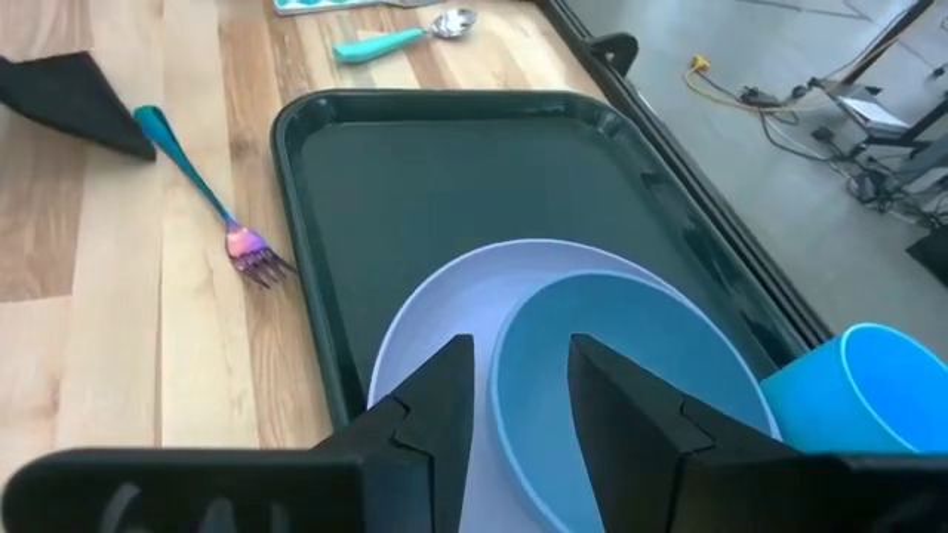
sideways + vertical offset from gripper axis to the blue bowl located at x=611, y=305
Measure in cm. right: 7.1 / down: 6.8
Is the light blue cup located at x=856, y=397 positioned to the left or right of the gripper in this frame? right
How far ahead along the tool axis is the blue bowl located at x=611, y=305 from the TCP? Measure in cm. 17.1
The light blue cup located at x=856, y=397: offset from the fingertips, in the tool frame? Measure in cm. right: 19.8 / down: 10.2 / forward: 12.4
